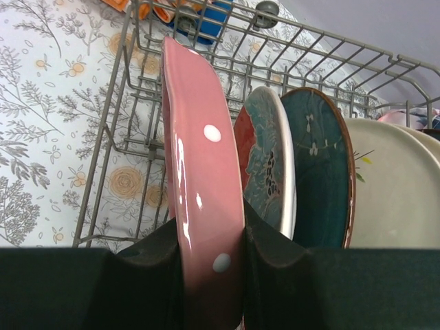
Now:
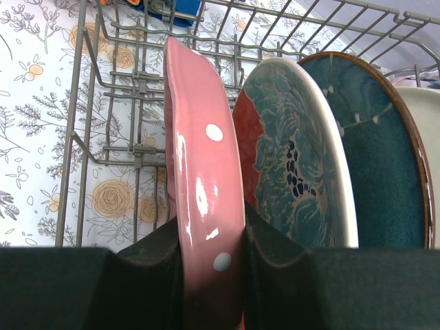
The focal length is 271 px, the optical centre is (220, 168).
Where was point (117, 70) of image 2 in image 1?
[144, 75]
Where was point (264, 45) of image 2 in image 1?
[273, 68]
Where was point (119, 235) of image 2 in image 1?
[127, 214]
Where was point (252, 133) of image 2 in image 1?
[248, 143]
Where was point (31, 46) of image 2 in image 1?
[77, 48]
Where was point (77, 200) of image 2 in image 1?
[97, 180]
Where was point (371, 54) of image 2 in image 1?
[371, 85]
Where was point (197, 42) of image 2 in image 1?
[215, 59]
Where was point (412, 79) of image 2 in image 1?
[404, 112]
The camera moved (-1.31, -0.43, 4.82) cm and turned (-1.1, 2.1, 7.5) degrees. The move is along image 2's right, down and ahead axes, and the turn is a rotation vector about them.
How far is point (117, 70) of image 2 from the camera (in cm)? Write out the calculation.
Same point in image 1: (144, 75)
Lens distortion: small
Corrected for the turn = (144, 75) rotated by (1.1, -2.1, -7.5) degrees = (121, 80)
Shift in y = 80 - 70 = 10 px
Pixels from centre = 80 - 168 = -88 px
Depth = (focal length * move down - pixels from centre * move ahead) / shift = (271 * (-0.43) - (-88) * 4.82) / 10 = (-116.53 - (-424.16)) / 10 = 307.63 / 10 = 30.8 cm
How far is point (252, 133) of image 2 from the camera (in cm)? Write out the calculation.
Same point in image 1: (248, 143)
Lens distortion: small
Corrected for the turn = (248, 143) rotated by (1.1, -2.1, -7.5) degrees = (234, 135)
Shift in x = 234 - 252 = -18 px
Pixels from centre = 234 - 220 = 14 px
Depth = (focal length * move right - pixels from centre * move ahead) / shift = (271 * (-1.31) - 14 * 4.82) / (-18) = (-355.01 - 67.48) / (-18) = -422.49 / (-18) = 23.5 cm
